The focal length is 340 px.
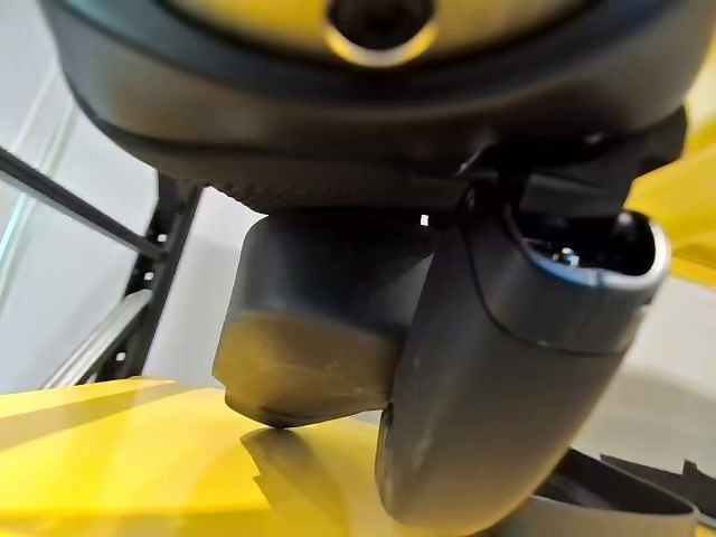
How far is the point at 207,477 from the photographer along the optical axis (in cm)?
10.6

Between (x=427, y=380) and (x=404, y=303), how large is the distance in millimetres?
18

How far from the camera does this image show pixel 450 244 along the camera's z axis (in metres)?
0.06

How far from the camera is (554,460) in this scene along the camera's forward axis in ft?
0.24

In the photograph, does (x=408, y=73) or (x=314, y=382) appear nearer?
(x=408, y=73)

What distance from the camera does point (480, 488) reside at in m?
0.08

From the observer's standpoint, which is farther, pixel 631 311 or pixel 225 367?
pixel 225 367

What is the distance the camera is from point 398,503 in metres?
0.09

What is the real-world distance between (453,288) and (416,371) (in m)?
0.02

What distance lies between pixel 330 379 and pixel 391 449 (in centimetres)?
2.3

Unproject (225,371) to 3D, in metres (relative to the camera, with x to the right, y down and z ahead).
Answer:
(-0.047, 0.028, 0.107)

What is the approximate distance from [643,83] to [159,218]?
78.6 cm

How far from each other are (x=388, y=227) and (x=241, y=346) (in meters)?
0.05

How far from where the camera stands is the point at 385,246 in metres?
0.08

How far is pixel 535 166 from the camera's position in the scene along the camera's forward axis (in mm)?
55

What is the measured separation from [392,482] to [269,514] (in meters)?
0.04

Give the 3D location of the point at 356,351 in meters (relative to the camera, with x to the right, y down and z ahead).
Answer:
(-0.004, 0.016, 0.079)

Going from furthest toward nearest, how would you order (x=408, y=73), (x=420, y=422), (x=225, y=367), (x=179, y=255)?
(x=179, y=255)
(x=225, y=367)
(x=420, y=422)
(x=408, y=73)

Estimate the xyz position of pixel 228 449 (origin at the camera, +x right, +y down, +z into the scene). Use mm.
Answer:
(-55, 63, 128)

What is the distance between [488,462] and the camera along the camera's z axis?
0.234 feet

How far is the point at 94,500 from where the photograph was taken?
0.09 m

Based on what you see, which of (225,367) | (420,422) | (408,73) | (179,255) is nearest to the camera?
(408,73)

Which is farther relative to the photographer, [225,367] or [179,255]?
[179,255]
